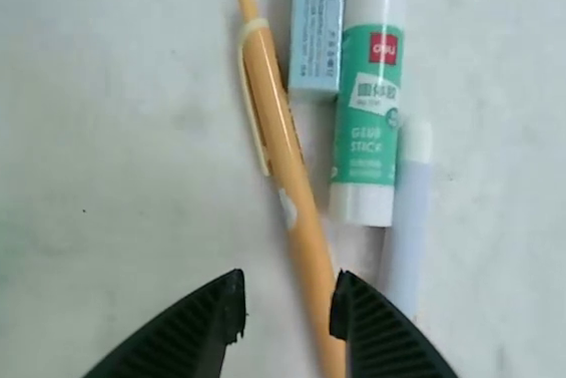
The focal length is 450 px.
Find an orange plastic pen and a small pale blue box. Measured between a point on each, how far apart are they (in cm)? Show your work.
Orange plastic pen: pixel (287, 161), depth ~ 14.2 cm
Small pale blue box: pixel (316, 30), depth ~ 13.4 cm
Offset across the image ~ 3.9 cm
Depth offset = 14.2 - 13.4 = 0.8 cm
Distance = sqrt(offset across the image**2 + depth offset**2) = sqrt(3.9**2 + 0.8**2) = 4.0 cm
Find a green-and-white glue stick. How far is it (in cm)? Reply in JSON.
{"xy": [367, 121], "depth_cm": 13.2}
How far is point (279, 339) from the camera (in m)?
0.152
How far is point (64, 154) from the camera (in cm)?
14.8
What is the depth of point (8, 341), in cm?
15.0
